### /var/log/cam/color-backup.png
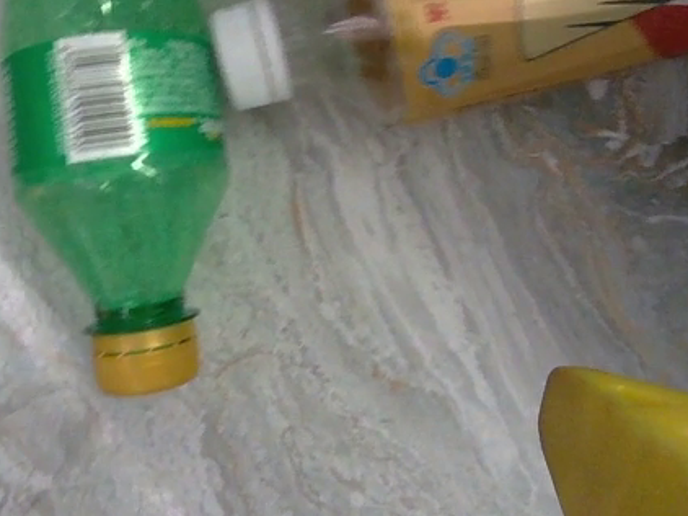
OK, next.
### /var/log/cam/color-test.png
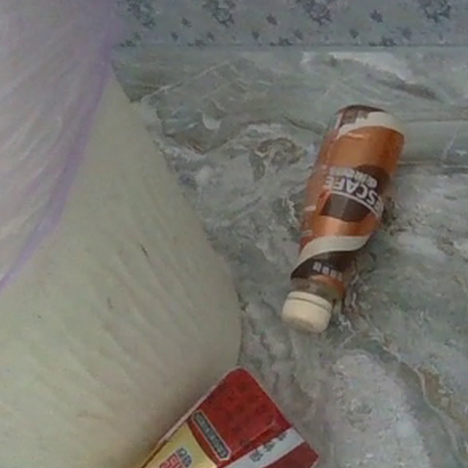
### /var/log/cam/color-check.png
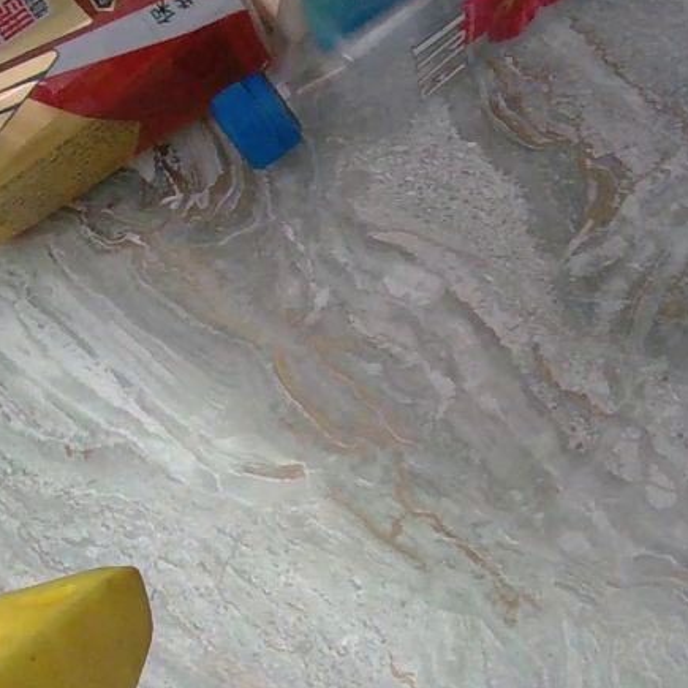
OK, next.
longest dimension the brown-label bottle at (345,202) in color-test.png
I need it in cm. That's around 16.5 centimeters.
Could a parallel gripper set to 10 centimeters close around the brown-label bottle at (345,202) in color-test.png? yes
